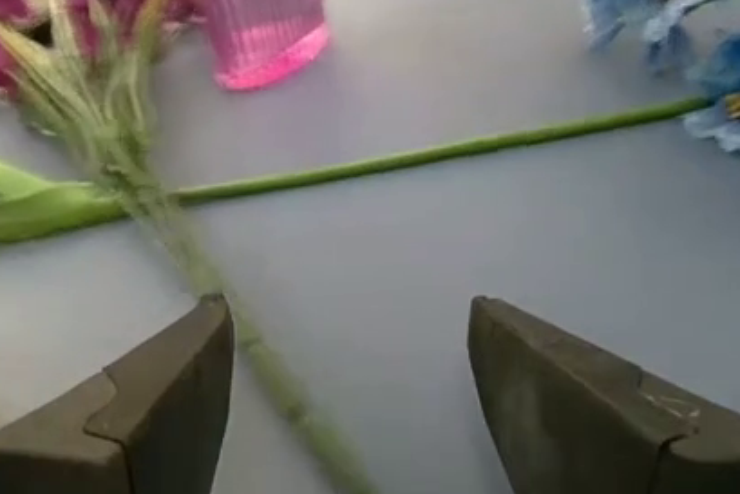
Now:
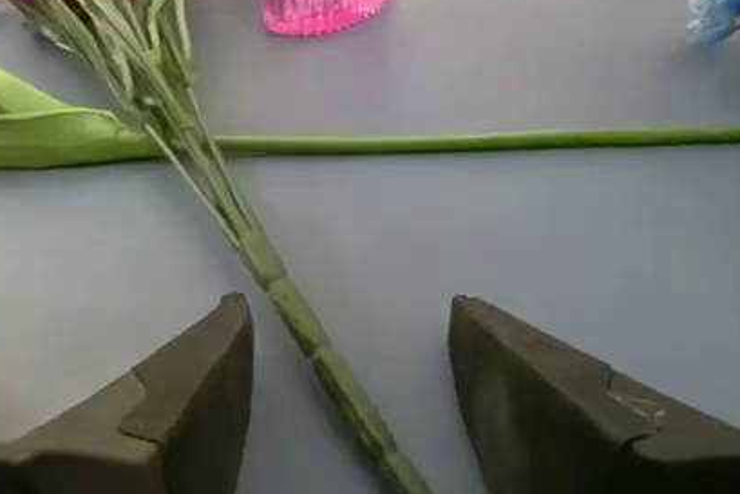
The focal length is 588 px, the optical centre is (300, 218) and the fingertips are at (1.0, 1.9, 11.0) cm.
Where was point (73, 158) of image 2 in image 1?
[61, 225]
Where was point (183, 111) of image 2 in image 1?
[142, 172]
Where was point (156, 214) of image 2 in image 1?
[130, 264]
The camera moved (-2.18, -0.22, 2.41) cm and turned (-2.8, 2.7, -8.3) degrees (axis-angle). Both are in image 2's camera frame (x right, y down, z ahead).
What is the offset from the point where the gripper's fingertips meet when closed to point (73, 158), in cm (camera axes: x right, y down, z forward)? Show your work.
In image 1: (61, 225)
Lens distortion: small
Corrected for the turn = (61, 225) rotated by (2.8, -2.7, 8.3) degrees = (31, 159)
Shift in x = 31 - 73 = -42 px
Pixels from centre = 31 - 300 = -269 px
Depth = (focal length × move right - pixels from centre × move ahead) / shift = (588 × (-2.18) - (-269) × 2.41) / (-42) = (-1281.84 - (-648.29)) / (-42) = -633.55 / (-42) = 15.1 cm
Right of the camera = (x - centre x) × depth / focal length = (73 - 300) × 15.1 / 588 = -5.8 cm
Down from the camera = (y - centre y) × depth / focal length = (158 - 218) × 15.1 / 588 = -1.5 cm
Offset = (right, down, depth) - fingertips = (-5.8, -1.5, 15.1) - (1.0, 1.9, 11.0) = (-6.8, -3.4, 4.1) cm
If I closed now, would that point be between the fingertips? no
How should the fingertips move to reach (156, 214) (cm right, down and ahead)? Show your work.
In image 1: (130, 264)
Lens distortion: small
Corrected for the turn = (130, 264) rotated by (2.8, -2.7, 8.3) degrees = (97, 208)
Shift in x = 97 - 156 = -59 px
Pixels from centre = 97 - 300 = -203 px
Depth = (focal length × move right - pixels from centre × move ahead) / shift = (588 × (-2.18) - (-203) × 2.41) / (-59) = (-1281.84 - (-489.23)) / (-59) = -792.61 / (-59) = 13.4 cm
Right of the camera = (x - centre x) × depth / focal length = (156 - 300) × 13.4 / 588 = -3.3 cm
Down from the camera = (y - centre y) × depth / focal length = (214 - 218) × 13.4 / 588 = -0.1 cm
Offset = (right, down, depth) - fingertips = (-3.3, -0.1, 13.4) - (1.0, 1.9, 11.0) = (-4.3, -2.0, 2.4) cm
If I closed now, would that point be between the fingertips? no
